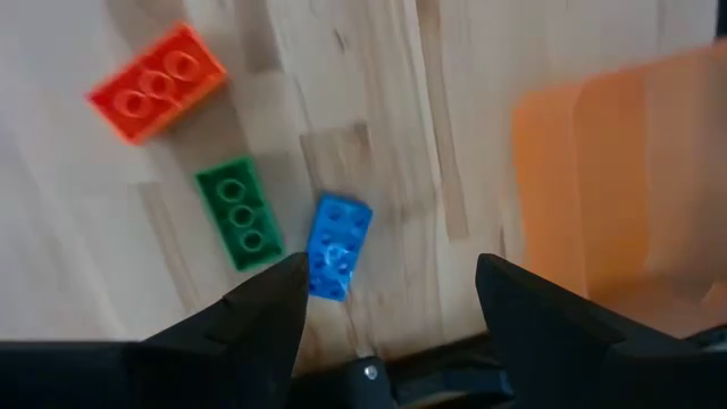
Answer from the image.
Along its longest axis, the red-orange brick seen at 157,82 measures 64 mm.
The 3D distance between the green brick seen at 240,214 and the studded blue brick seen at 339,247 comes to 63 mm.
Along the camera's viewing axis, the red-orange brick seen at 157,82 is 190 mm out.
